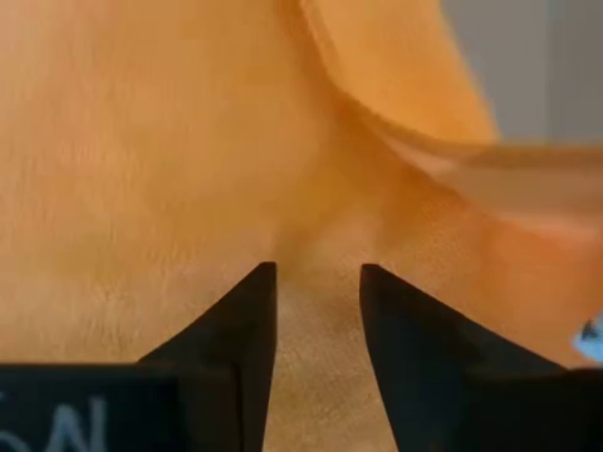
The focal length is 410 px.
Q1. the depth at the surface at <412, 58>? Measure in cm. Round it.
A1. 13 cm

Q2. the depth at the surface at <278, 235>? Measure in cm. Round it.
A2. 12 cm

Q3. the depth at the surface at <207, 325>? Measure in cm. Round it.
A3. 7 cm

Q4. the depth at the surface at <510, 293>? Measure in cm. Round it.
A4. 13 cm

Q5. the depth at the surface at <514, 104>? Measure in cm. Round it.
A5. 14 cm

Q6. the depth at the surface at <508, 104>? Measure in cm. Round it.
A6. 14 cm

